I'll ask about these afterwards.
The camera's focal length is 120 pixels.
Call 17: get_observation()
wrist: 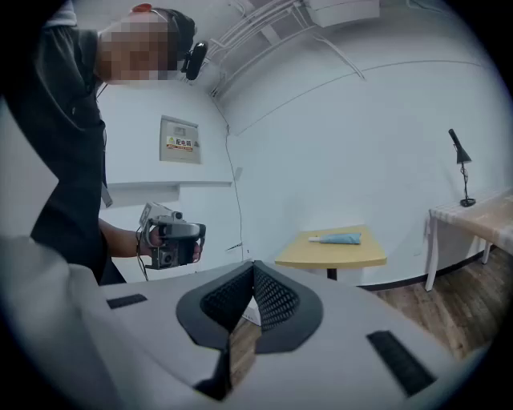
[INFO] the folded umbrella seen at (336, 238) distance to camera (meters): 0.675
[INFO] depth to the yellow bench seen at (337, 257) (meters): 0.535
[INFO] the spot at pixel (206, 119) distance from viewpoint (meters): 1.393
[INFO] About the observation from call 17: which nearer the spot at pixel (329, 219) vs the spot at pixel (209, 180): spot at pixel (329, 219)
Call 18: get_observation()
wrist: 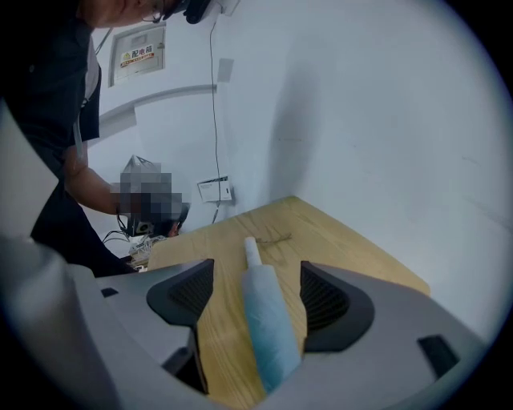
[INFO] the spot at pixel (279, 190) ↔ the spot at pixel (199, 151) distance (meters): 0.785
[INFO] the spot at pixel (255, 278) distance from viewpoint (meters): 0.192
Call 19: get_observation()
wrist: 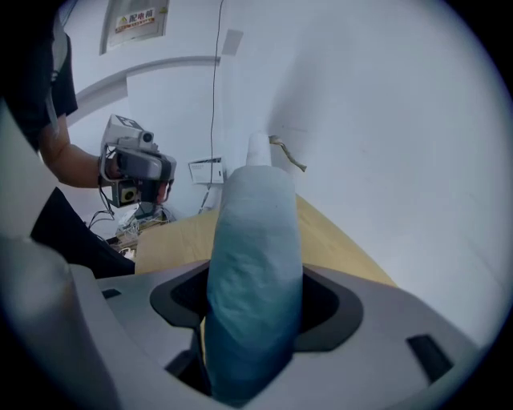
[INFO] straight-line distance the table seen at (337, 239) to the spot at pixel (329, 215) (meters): 0.096
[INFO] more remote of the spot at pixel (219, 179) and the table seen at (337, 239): spot at pixel (219, 179)
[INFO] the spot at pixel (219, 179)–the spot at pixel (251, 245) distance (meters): 1.198
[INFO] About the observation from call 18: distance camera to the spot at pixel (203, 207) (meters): 1.201
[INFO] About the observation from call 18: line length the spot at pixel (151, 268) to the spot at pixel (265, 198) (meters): 0.687
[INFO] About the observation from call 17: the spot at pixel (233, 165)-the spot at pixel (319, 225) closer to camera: spot at pixel (319, 225)
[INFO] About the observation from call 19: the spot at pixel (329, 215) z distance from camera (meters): 0.390
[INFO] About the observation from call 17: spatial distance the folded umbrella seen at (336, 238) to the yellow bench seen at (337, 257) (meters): 0.173
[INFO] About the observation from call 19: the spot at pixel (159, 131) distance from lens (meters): 0.695
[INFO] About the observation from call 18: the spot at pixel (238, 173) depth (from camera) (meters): 1.051
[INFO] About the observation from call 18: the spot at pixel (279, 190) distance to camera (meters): 0.631
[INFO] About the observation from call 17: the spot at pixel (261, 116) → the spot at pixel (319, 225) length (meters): 1.409
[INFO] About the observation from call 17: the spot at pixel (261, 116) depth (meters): 1.299
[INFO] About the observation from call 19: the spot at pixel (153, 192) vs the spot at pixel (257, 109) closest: spot at pixel (153, 192)
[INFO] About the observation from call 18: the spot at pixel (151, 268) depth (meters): 0.261
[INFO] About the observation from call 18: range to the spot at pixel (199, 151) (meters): 0.945
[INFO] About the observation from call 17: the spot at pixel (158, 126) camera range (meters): 0.886
